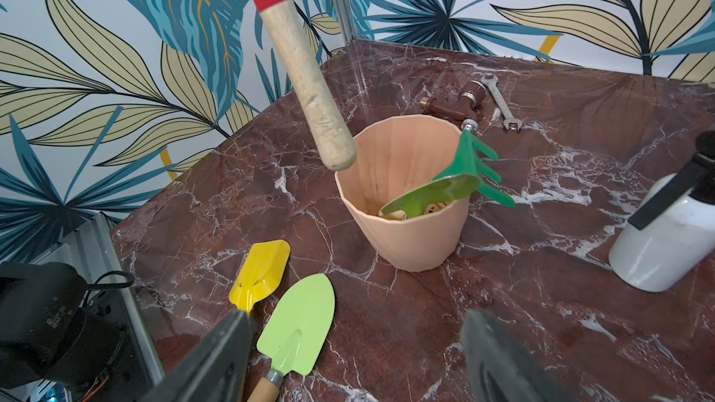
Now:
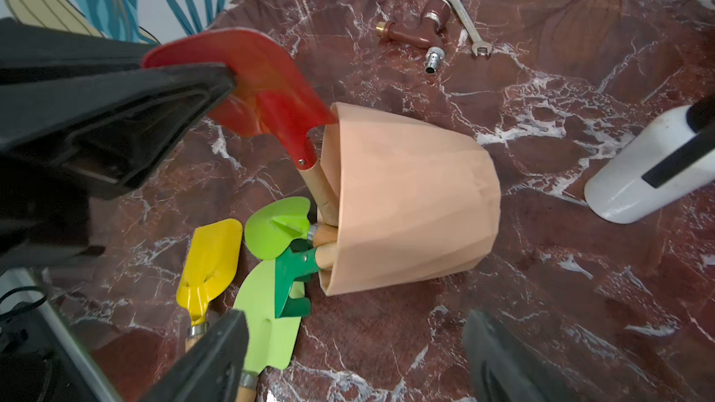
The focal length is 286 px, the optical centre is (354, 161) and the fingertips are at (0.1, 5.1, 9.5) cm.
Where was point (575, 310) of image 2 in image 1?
[596, 370]
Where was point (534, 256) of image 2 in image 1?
[555, 311]
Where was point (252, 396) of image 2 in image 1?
[275, 394]
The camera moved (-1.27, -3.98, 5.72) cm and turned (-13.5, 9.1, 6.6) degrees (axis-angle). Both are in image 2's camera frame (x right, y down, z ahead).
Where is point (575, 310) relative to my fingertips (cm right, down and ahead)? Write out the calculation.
In image 1: (596, 370)
Lens distortion: small
With the camera's turn undone = (596, 370) rotated by (13.5, -9.1, -6.6) degrees = (520, 245)
Shift in y = 245 - 310 = -65 px
Pixels from centre = 245 - 161 = 84 px
Depth = (focal length × move down - pixels from centre × move ahead) / shift = (286 × (-3.98) - 84 × 5.72) / (-65) = (-1138.28 - 480.48) / (-65) = -1618.76 / (-65) = 24.9 cm
Right of the camera ≈ 19.3 cm
Down from the camera ≈ 12.2 cm
From the fingertips = (right, down, depth) - fingertips = (19.3, 12.2, 24.9) - (0.1, 5.1, 9.5) = (19.2, 7.1, 15.4) cm
Would closing now pinch that exact spot? no
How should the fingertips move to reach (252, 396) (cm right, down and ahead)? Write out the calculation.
In image 1: (275, 394)
Lens distortion: small
With the camera's turn undone = (275, 394) rotated by (13.5, -9.1, -6.6) degrees = (261, 315)
Shift in y = 315 - 396 = -81 px
Pixels from centre = 315 - 161 = 154 px
Depth = (focal length × move down - pixels from centre × move ahead) / shift = (286 × (-3.98) - 154 × 5.72) / (-81) = (-1138.28 - 880.88) / (-81) = -2019.16 / (-81) = 24.9 cm
Right of the camera ≈ -9.0 cm
Down from the camera ≈ 19.2 cm
From the fingertips = (right, down, depth) - fingertips = (-9.0, 19.2, 24.9) - (0.1, 5.1, 9.5) = (-9.1, 14.1, 15.4) cm
Would closing now pinch that exact spot? no
